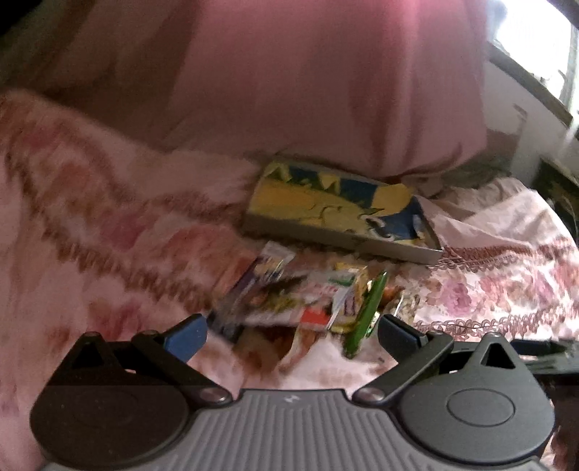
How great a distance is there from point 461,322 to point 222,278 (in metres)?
0.378

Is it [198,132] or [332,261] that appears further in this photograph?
[198,132]

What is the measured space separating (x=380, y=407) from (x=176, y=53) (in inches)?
32.01

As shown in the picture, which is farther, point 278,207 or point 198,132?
point 198,132

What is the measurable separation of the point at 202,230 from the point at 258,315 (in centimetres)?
20.9

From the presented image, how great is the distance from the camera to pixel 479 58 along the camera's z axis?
472 mm

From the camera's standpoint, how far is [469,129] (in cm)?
57.0

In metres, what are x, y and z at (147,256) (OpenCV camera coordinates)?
(-0.220, 0.008, 0.364)

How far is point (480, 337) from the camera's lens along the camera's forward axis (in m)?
0.344

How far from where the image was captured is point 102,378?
2.21 inches

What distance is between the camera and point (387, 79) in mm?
532

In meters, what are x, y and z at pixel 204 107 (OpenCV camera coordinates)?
(-0.245, -0.399, 0.642)

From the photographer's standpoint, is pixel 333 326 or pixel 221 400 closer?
pixel 221 400

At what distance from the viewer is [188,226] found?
1.386 ft

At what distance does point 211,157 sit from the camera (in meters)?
0.563

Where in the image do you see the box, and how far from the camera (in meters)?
[340, 210], 0.541 meters

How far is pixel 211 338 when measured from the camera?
272 millimetres

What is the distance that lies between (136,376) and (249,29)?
29.30 inches

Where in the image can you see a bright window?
(535, 47)
